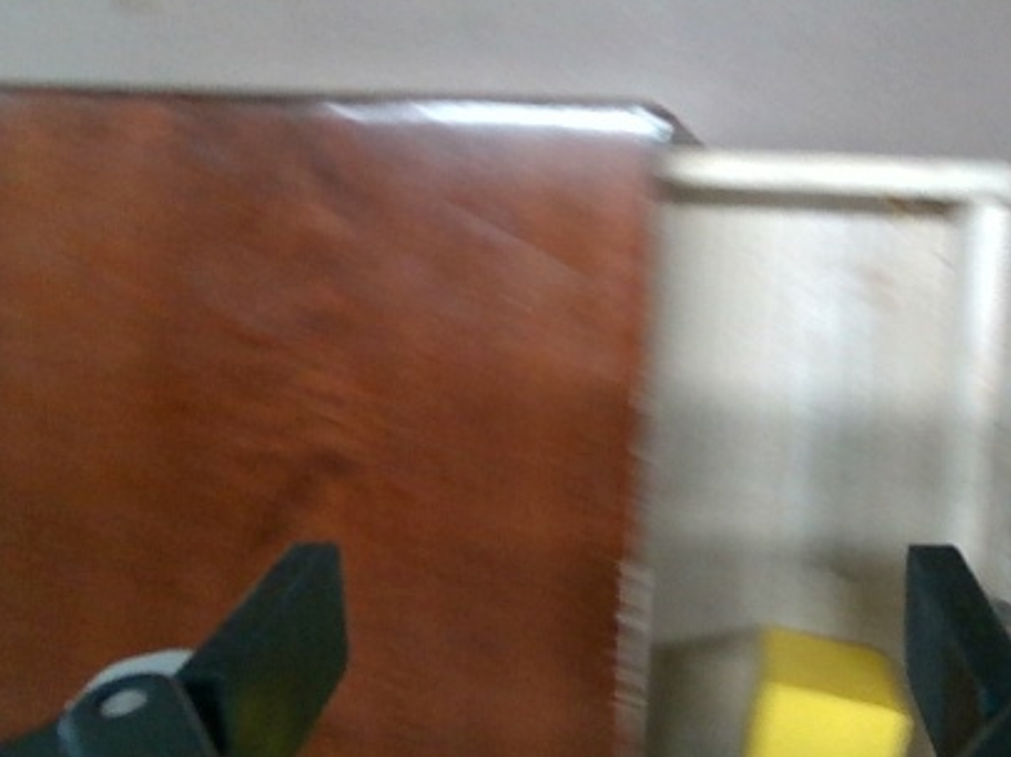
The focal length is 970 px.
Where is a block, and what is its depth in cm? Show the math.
Location: (820, 730)
Opposite edges: (750, 721), (906, 754)
Apparent size = √((906 − 750)² + (754 − 721)²) = 159 px
Actual size ≈ 5.2 cm
Distance = focal length × actual size ÷ apparent size = 970 × 5.2 ÷ 159 = 31.7 cm
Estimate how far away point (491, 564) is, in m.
0.304
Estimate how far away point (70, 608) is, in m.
0.324
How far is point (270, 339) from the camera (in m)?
0.309
